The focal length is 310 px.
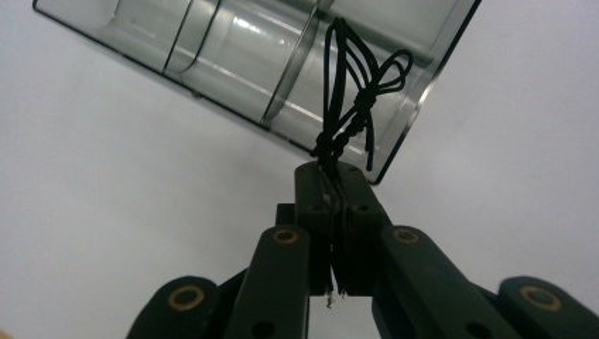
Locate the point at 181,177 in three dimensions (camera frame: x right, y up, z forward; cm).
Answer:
(-7.4, -0.5, 19.2)

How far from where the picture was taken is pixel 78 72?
194 millimetres

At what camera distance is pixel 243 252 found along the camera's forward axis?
0.19m

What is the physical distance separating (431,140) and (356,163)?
0.137 ft

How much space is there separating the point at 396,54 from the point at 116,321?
0.826 feet

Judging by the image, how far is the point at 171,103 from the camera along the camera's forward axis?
0.19 meters

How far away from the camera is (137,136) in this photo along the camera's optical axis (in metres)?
0.19

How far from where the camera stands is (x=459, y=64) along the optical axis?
15.8cm

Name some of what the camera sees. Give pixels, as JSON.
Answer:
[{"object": "clear divided box", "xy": [212, 48]}, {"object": "knotted black cord", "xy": [358, 99]}]

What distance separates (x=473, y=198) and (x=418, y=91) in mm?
65

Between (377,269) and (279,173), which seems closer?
(377,269)

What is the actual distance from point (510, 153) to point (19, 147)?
0.31 metres

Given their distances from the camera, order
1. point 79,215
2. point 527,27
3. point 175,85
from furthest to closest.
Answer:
point 79,215
point 175,85
point 527,27

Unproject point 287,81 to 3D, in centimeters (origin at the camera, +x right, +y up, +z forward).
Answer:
(-0.6, 4.9, 17.0)

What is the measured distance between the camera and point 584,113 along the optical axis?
0.499 ft

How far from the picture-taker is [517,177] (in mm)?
161

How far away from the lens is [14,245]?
22.0 centimetres

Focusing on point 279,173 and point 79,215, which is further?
point 79,215
